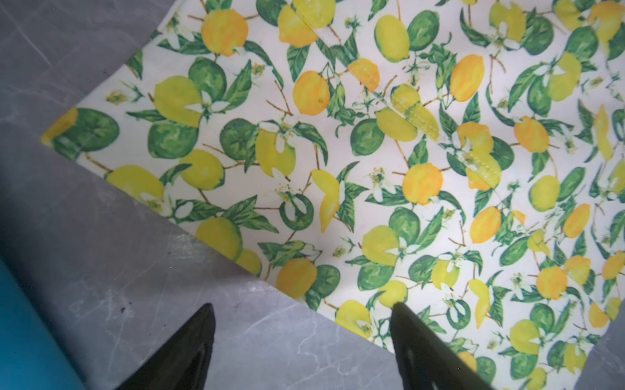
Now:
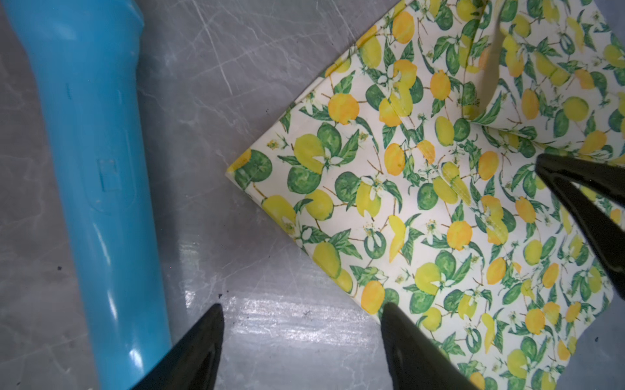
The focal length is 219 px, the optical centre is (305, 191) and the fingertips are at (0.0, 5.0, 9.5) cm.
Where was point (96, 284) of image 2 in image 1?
out of view
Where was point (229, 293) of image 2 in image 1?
[134, 305]
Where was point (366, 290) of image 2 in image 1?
[285, 270]
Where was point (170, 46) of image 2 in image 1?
out of view
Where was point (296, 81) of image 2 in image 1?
[133, 17]
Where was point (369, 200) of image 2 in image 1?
[277, 153]
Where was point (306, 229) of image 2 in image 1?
[183, 204]
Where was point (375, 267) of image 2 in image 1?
[300, 241]
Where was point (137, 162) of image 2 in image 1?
out of view
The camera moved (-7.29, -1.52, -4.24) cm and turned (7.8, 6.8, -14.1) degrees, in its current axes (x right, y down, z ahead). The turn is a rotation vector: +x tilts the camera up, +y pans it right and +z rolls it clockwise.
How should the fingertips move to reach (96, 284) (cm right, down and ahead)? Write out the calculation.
Same point in image 1: out of view, so can't triangulate
Depth: about 10.0 cm
Right of the camera: about -9.6 cm
Down from the camera: about 4.0 cm
Offset = (right, down, depth) - fingertips = (-9.6, 4.0, 10.0) - (0.0, 5.0, 9.5) = (-9.6, -1.0, 0.5) cm
Between the fingers? no
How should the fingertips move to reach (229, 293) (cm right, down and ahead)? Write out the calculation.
Same point in image 1: (134, 305)
Lens distortion: small
With the camera's turn undone = (134, 305) rotated by (-7.8, -6.8, 14.1) degrees = (39, 303)
Shift in x = 39 - 229 = -190 px
Pixels from centre = 39 - 305 = -266 px
Depth = (focal length * move right - pixels from centre * move ahead) / shift = (219 * (-7.29) - (-266) * (-4.24)) / (-190) = (-1596.51 - 1127.84) / (-190) = -2724.35 / (-190) = 14.3 cm
Right of the camera: about -5.0 cm
Down from the camera: about 6.3 cm
Offset = (right, down, depth) - fingertips = (-5.0, 6.3, 14.3) - (0.0, 5.0, 9.5) = (-5.0, 1.3, 4.8) cm
Between the fingers? no
